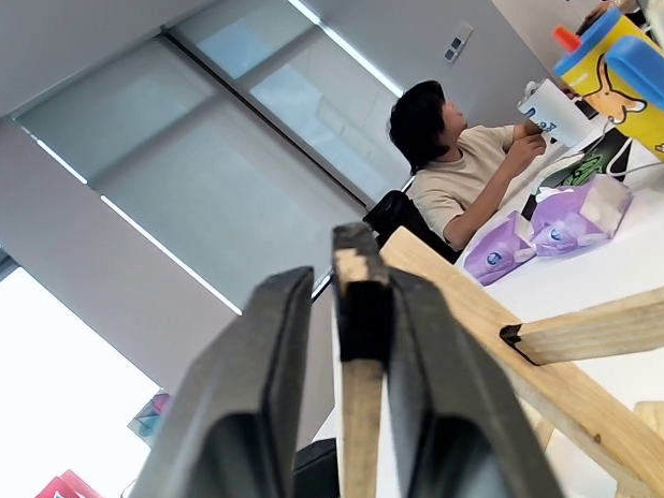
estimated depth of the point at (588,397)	19 centimeters.
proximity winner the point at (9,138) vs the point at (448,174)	The point at (448,174).
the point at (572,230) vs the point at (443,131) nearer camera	The point at (572,230).
